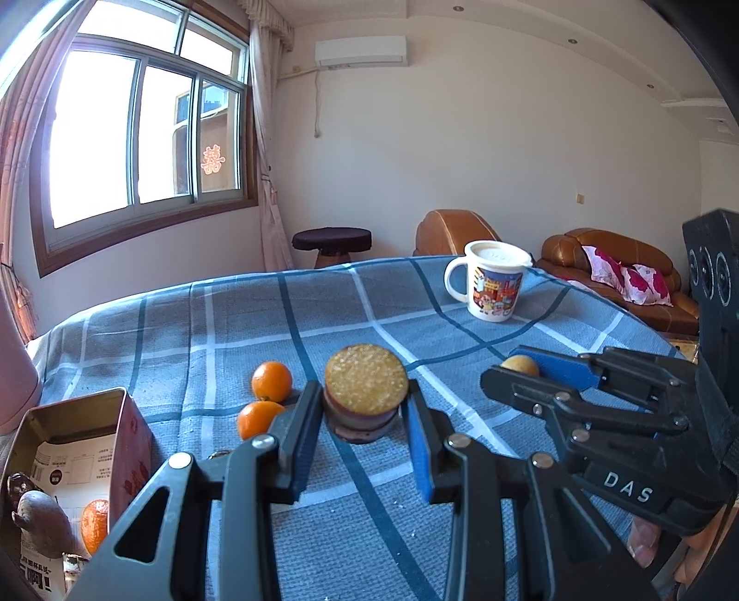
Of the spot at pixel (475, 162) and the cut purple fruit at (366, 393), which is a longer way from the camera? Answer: The spot at pixel (475, 162).
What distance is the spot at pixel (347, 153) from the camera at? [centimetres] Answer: 214.8 cm.
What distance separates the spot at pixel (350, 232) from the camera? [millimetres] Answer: 2089 mm.
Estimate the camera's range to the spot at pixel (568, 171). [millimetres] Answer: 1877 mm.
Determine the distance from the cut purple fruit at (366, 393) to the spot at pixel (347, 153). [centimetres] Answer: 250.1 cm.
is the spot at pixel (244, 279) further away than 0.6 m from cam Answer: No.
